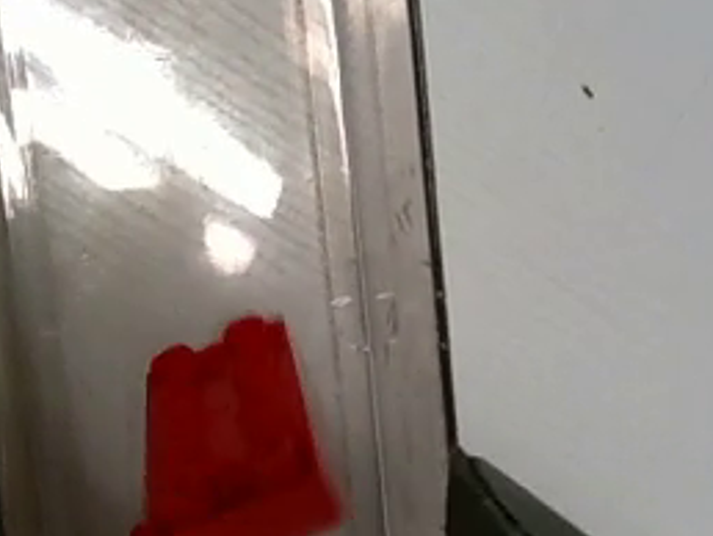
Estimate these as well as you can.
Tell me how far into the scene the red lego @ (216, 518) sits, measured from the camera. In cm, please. 20.4 cm from the camera.
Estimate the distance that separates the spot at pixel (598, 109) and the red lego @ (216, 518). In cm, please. roughly 12.2 cm
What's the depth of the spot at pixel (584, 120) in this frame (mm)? I'd say 246 mm.
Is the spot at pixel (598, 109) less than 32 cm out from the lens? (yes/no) Yes
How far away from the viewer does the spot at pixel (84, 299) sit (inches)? Approximately 8.9 in.
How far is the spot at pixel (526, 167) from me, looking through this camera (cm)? Approximately 24.4 cm.
